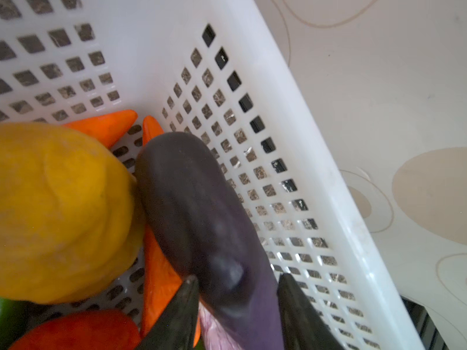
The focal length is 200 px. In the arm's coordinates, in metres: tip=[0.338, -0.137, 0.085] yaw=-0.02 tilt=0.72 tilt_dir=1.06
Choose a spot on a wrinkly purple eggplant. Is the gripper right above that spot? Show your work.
Wrinkly purple eggplant: pixel (201, 225)
Going straight down, the gripper lands at: (236, 285)
Error right in the picture: about -0.020 m
Error up in the picture: about 0.029 m
Picture right, in the arm's axes = (cos(yaw), sin(yaw)) = (cos(-0.02), sin(-0.02)) = (1.000, -0.020)
Picture up, in the arm's axes = (-sin(yaw), cos(yaw)) = (0.020, 1.000)
Move = error right * picture right + error up * picture up = -0.020 * (1.000, -0.020) + 0.029 * (0.020, 1.000) = (-0.019, 0.029) m
Goal = tip + move = (0.338, -0.137) + (-0.019, 0.029) = (0.319, -0.108) m
Distance to move = sqrt((-0.019)^2 + 0.029^2) = 0.035 m
Lined up (within 0.02 m)? 0.035 >= 0.02, so no
